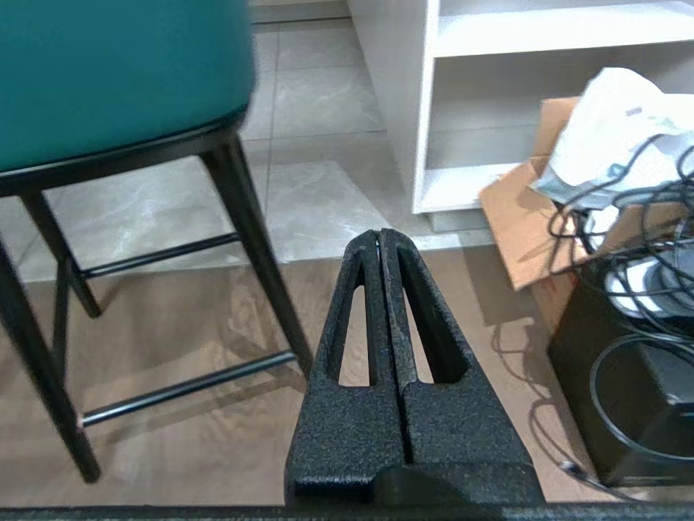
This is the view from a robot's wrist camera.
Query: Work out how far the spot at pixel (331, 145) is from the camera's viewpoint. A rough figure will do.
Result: Approximately 1.46m.
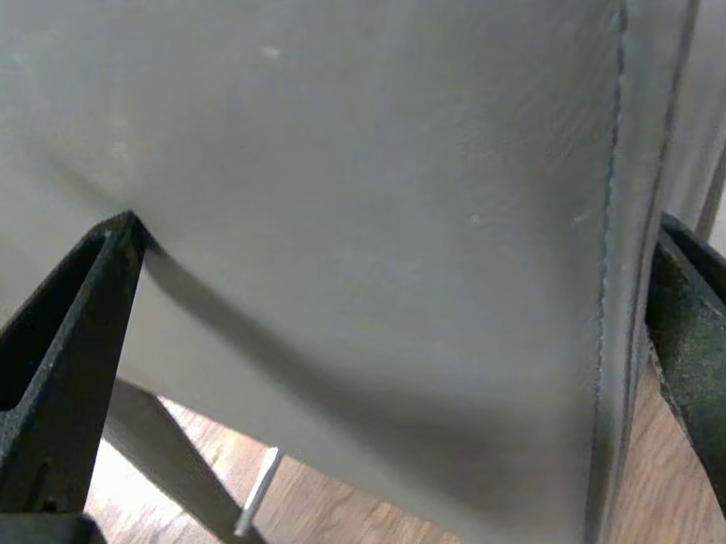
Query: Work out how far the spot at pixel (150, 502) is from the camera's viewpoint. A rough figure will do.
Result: Approximately 0.80m.
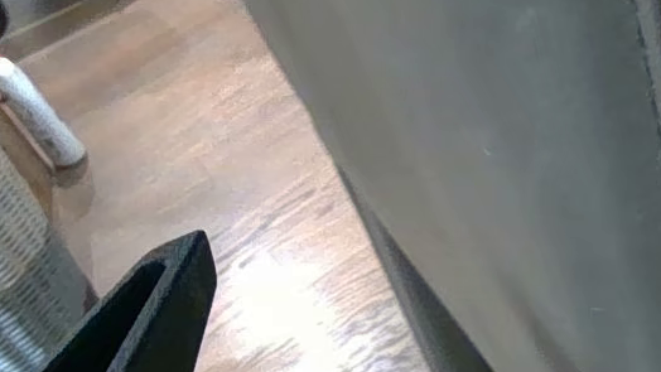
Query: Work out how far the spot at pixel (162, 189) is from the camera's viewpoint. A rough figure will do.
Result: Approximately 1.59m.
